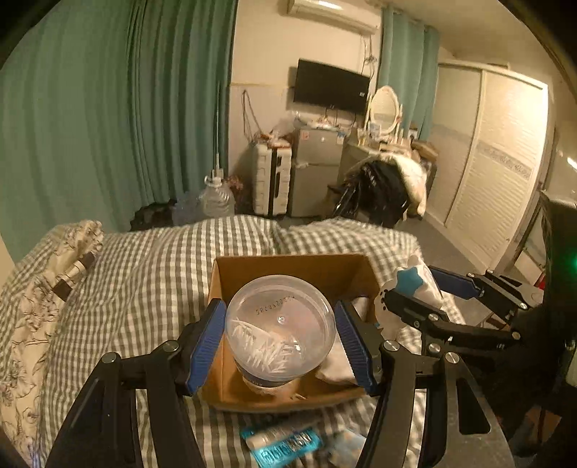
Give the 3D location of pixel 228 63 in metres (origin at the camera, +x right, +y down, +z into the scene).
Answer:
(-0.436, -1.542, 1.372)

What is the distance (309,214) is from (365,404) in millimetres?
1796

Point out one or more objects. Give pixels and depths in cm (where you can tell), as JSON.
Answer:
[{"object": "open cardboard box", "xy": [288, 266], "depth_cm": 30.1}, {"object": "checked bedcover", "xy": [151, 266], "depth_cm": 33.7}, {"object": "teal packet", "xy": [283, 445]}]

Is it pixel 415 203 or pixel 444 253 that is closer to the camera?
pixel 415 203

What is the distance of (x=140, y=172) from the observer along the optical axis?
5.540 feet

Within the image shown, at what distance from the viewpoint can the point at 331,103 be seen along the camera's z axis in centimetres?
169.2

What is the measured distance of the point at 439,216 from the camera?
205.4 centimetres

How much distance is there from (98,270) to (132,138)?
68.21 inches

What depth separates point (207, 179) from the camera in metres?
1.45

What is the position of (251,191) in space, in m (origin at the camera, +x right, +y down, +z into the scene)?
(-0.237, -0.458, 1.834)

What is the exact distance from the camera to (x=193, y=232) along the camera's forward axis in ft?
1.38

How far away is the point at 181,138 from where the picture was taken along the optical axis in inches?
66.79

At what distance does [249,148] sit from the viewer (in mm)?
1868

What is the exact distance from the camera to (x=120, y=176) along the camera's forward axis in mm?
1387

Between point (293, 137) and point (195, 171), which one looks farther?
point (195, 171)

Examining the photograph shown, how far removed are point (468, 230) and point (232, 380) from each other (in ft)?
8.07

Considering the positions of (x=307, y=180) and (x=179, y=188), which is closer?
(x=307, y=180)

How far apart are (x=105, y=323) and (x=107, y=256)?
0.20 metres
